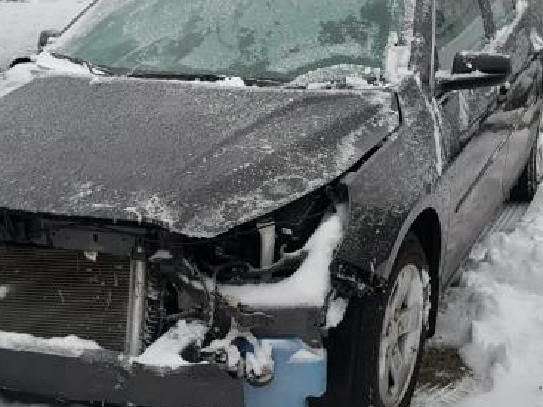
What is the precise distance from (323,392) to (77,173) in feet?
3.16

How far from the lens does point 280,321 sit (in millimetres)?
2487

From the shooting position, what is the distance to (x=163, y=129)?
9.55 ft

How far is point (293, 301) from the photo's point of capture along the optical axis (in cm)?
248

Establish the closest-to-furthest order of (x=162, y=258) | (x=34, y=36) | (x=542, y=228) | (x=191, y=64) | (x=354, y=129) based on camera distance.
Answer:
(x=162, y=258)
(x=354, y=129)
(x=191, y=64)
(x=542, y=228)
(x=34, y=36)

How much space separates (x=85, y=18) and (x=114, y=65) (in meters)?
0.56

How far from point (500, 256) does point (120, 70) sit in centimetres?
213

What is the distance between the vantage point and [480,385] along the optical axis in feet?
11.3

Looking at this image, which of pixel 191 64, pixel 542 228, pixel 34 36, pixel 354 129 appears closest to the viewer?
pixel 354 129

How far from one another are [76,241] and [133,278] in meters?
0.20

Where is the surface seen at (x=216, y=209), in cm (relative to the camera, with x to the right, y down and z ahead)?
(-15, 2, 246)

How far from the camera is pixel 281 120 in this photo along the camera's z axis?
298 centimetres

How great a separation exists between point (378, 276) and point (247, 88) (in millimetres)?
1000

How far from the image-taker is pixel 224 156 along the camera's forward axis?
2.73 meters

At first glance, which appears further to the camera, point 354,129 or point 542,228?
point 542,228

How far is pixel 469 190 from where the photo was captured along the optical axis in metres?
3.72

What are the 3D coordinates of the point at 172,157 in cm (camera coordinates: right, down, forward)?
(-30, -14, 271)

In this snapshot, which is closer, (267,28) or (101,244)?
(101,244)

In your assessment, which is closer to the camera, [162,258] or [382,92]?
[162,258]

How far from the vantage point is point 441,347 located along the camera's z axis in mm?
3747

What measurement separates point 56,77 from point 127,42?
0.40m

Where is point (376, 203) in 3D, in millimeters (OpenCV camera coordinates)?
(317, -1, 2735)

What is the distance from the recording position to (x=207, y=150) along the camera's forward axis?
9.05 ft
